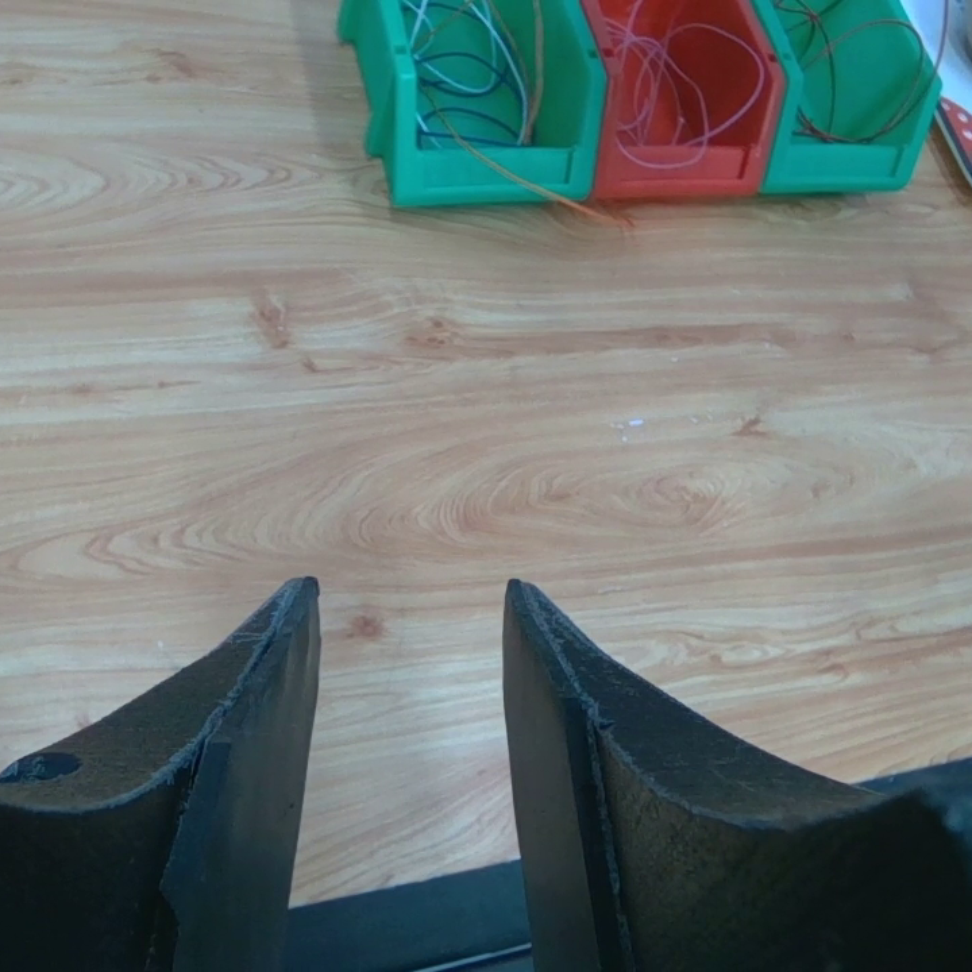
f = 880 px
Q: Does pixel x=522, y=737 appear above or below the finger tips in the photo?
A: below
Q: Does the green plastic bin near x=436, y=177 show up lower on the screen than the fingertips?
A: no
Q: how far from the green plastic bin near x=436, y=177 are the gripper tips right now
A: 0.385 metres
